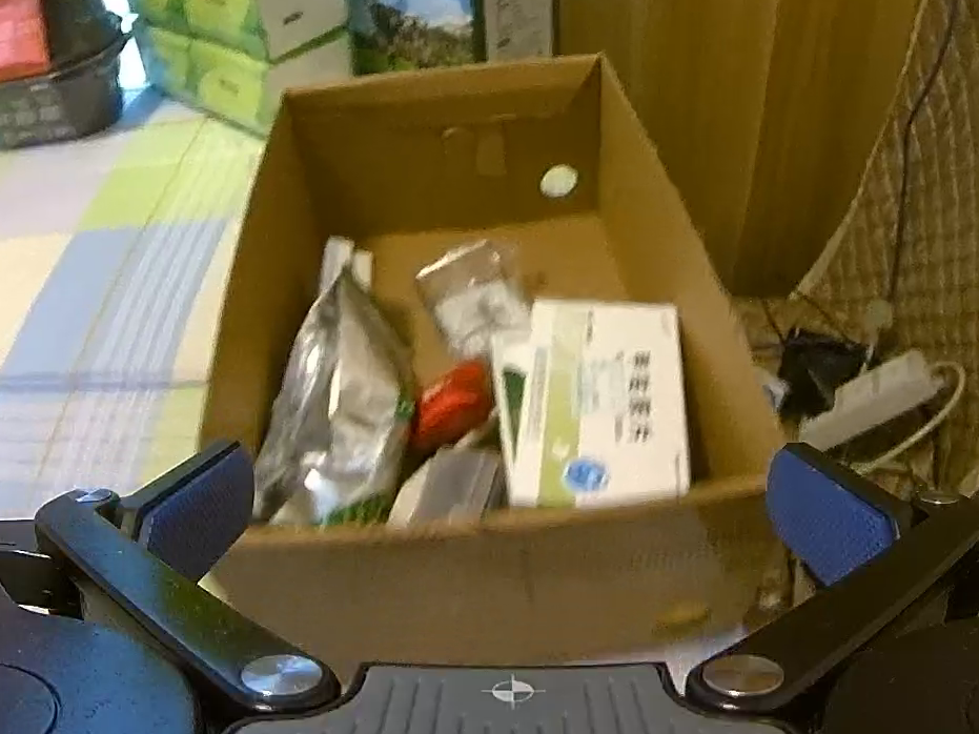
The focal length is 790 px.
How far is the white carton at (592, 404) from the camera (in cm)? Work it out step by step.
Real span ≈ 7.1 cm
Edge pixels: (524, 402), (685, 408)
Apparent span = √((685 - 524)² + (408 - 402)²) = 161 px
Depth = focal length × real span / apparent span = 790 × 7.1 / 161 = 34.8 cm
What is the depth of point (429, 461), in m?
0.375
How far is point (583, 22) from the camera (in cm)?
82.5
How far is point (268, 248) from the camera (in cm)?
41.3
